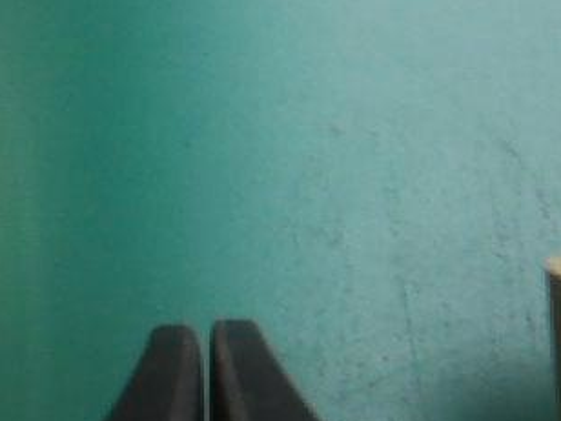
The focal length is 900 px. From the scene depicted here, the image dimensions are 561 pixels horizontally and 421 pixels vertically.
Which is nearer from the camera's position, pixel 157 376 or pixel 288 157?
pixel 157 376

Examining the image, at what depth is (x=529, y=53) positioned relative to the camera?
42.4 centimetres

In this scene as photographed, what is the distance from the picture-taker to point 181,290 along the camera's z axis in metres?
0.382

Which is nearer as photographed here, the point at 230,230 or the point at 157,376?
the point at 157,376

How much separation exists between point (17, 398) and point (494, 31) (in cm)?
26.9

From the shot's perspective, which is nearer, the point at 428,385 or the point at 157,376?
the point at 157,376

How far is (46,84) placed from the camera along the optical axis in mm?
418

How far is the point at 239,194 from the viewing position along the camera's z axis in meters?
0.398

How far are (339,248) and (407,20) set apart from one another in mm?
119

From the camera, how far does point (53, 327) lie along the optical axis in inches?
14.76

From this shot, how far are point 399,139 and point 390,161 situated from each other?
12 millimetres

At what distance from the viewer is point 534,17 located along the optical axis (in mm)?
431

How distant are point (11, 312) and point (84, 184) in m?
0.064

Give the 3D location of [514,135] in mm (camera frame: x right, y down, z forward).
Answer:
(102, -33, 409)

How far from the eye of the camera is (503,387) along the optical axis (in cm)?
37.0

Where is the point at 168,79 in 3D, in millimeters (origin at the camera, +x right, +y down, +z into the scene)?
(-53, -62, 419)

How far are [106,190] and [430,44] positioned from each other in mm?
165

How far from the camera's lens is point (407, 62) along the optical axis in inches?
16.63

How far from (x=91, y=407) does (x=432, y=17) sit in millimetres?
236

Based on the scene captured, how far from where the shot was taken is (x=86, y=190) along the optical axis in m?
0.398

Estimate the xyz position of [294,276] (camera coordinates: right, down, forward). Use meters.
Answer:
(0.006, 0.028, 0.384)
